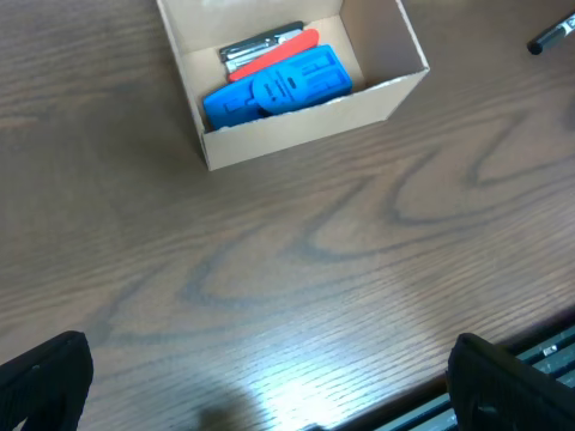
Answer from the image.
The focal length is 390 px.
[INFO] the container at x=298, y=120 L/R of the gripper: right
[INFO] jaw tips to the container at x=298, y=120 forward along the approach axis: 25.0cm
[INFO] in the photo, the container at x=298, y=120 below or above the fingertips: above
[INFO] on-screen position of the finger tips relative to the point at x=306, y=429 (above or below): above
